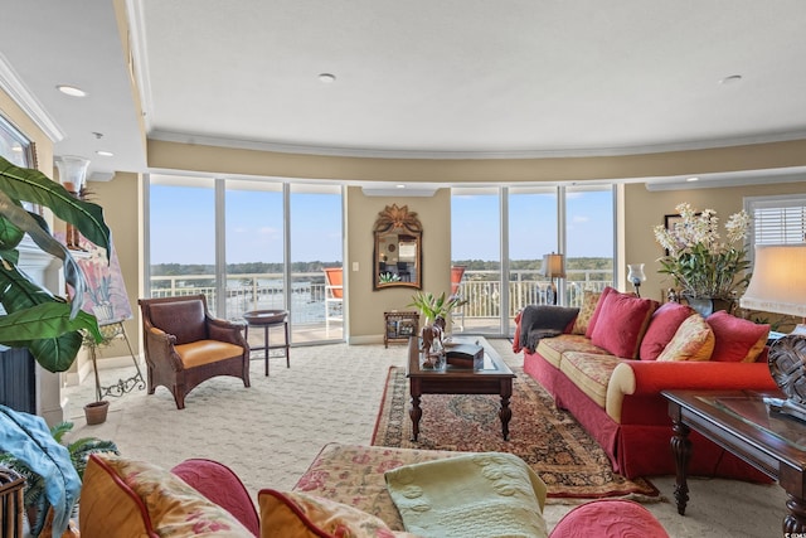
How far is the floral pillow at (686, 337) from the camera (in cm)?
231.6
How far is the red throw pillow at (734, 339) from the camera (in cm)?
219.5
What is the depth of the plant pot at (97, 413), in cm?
302.3
